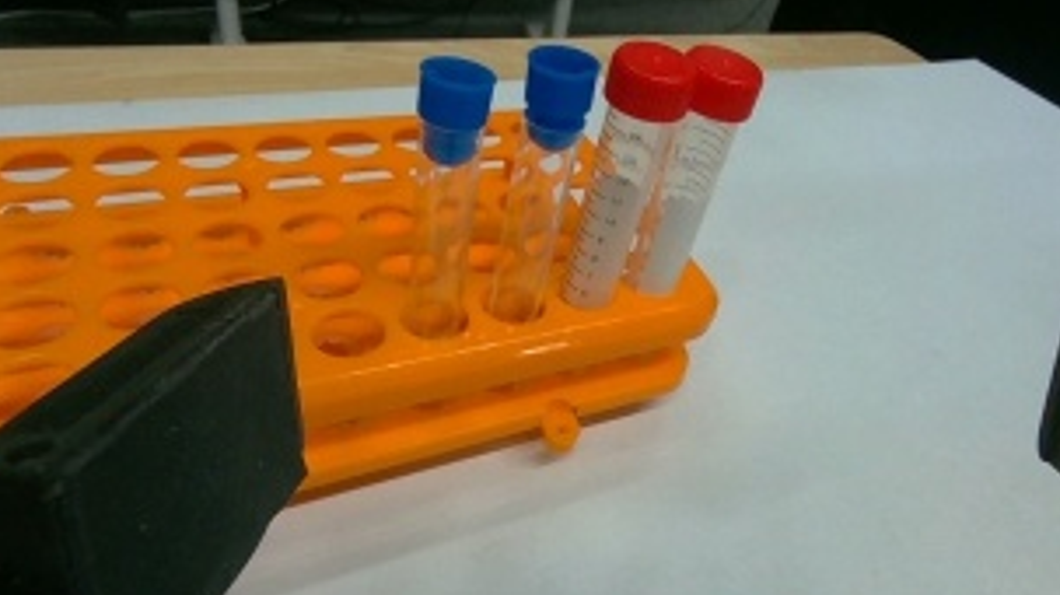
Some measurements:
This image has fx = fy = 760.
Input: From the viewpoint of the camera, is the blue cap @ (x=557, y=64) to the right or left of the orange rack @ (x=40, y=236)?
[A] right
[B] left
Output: [A] right
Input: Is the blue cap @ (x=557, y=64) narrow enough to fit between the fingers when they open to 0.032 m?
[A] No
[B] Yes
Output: [B] Yes
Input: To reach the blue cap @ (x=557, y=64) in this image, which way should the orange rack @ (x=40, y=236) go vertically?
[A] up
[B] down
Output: [A] up
